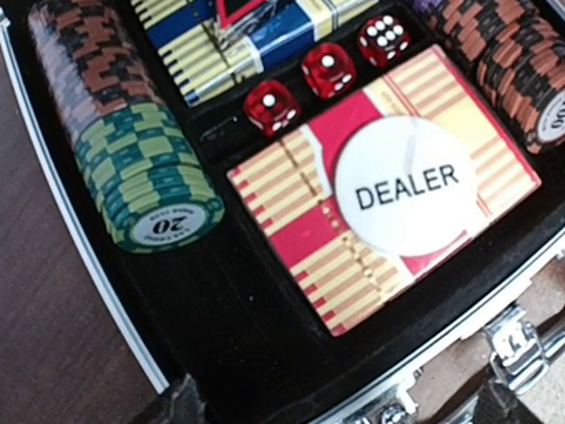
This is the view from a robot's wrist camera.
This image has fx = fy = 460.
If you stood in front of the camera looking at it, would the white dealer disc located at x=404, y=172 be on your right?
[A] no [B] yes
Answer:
A
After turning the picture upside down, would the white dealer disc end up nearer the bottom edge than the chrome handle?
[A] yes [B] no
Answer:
A
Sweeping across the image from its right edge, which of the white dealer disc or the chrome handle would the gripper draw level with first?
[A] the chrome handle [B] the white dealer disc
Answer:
A
